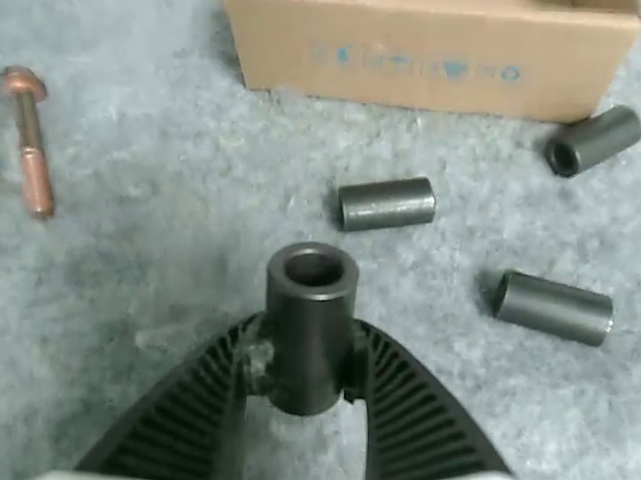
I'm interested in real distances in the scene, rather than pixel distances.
**Question:** Measure how far the spot at pixel 577,38 and the spot at pixel 500,87 are from each other.
**Answer:** Around 34 mm.

**Question:** How far away does the spot at pixel 31,95 sit from the point where this was shot?
**Answer:** Its depth is about 232 mm.

**Question:** What's the depth to the spot at pixel 180,64?
**Answer:** I'd say 250 mm.

**Question:** Estimate, in the real 3D scene, the distance from the spot at pixel 32,230 to the spot at pixel 180,64.
**Answer:** approx 103 mm

**Question:** So how much further back is the spot at pixel 500,87 than the spot at pixel 94,396, then?
**Answer:** The spot at pixel 500,87 is 39 mm farther back.

